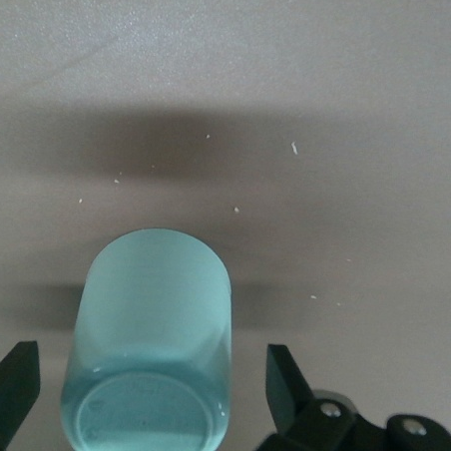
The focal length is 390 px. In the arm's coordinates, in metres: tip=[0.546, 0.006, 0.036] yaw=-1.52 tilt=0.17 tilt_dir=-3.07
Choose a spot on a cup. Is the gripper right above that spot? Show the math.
Cup: pixel (155, 312)
Spot straight below the gripper: (156, 353)
Error right in the picture ≈ 0.002 m
Error up in the picture ≈ 0.032 m
Picture right, in the arm's axes = (cos(yaw), sin(yaw)) = (cos(-1.52), sin(-1.52)) = (0.051, -0.999)
Picture up, in the arm's axes = (-sin(yaw), cos(yaw)) = (0.999, 0.051)
Move = error right * picture right + error up * picture up = 0.002 * (0.051, -0.999) + 0.032 * (0.999, 0.051) = (0.032, 0.000) m
Target = tip + move = (0.546, 0.006) + (0.032, 0.000) = (0.578, 0.006) m
Length of the move = sqrt(0.032^2 + 0.000^2) = 0.032 m
Lined up (within 0.02 m)? 0.032 >= 0.02, so no
